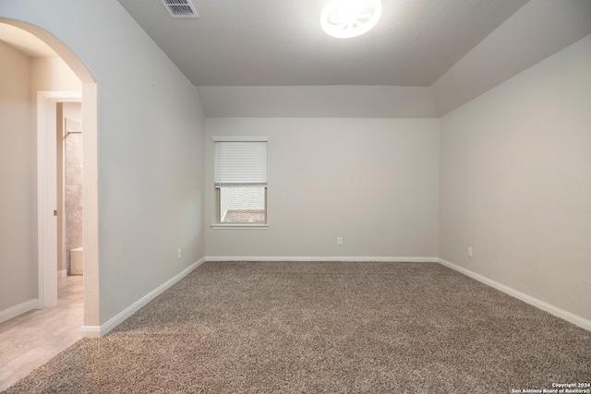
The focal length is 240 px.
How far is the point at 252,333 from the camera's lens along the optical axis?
74.4 inches

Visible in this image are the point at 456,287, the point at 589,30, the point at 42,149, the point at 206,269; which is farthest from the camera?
the point at 206,269

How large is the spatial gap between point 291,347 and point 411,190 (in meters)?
3.35

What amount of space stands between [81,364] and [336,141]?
3.90 meters

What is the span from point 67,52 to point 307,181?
3123 millimetres

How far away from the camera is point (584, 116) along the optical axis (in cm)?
203

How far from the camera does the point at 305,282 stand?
3.04 meters

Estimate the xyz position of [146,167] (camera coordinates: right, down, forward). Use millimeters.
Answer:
(-1524, -302, 2404)

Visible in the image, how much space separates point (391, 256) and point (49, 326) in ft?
14.1

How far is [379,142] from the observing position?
408 cm

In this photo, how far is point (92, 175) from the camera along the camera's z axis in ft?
5.98

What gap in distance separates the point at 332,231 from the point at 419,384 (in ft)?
9.09

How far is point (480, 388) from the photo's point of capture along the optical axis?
135cm

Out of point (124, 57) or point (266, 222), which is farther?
point (266, 222)

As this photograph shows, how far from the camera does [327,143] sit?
4.09m

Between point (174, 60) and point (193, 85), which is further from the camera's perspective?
point (193, 85)

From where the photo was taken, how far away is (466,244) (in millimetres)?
3396

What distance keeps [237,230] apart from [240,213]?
12.0 inches

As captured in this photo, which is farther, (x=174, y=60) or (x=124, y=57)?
(x=174, y=60)

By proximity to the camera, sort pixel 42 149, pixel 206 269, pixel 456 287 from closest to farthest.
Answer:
pixel 42 149 → pixel 456 287 → pixel 206 269

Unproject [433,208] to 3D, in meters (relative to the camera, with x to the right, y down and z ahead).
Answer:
(2.39, 0.19, 4.07)

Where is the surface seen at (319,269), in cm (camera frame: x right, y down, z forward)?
(37, 111, 359)

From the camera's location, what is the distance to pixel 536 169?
95.4 inches
